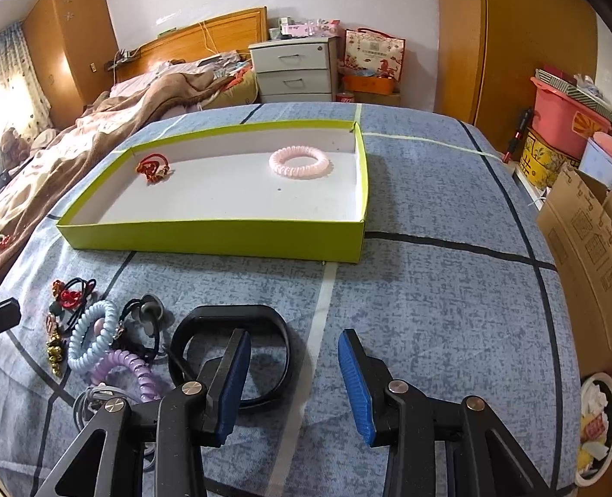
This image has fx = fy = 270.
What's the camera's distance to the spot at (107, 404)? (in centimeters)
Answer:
5.5cm
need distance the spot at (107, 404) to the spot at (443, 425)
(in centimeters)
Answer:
10.5cm
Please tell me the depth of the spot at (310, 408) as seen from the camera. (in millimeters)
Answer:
104mm
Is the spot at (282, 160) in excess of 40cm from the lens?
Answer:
no
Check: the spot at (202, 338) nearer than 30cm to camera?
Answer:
yes
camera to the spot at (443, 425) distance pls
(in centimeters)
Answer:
5.9cm
